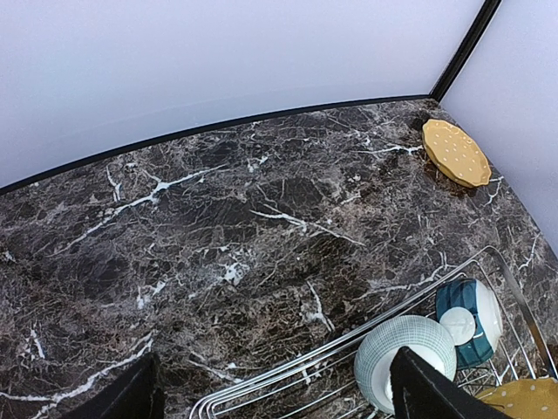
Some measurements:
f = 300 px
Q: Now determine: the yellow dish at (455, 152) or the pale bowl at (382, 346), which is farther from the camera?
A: the yellow dish
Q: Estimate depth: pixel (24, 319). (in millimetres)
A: around 264 mm
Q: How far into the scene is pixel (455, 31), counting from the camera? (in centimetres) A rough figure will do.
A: around 57 cm
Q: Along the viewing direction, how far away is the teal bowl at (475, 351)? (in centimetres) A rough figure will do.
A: around 24 cm
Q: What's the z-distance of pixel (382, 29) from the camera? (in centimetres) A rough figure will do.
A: around 49 cm
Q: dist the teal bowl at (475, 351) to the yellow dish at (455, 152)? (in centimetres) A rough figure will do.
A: around 49 cm
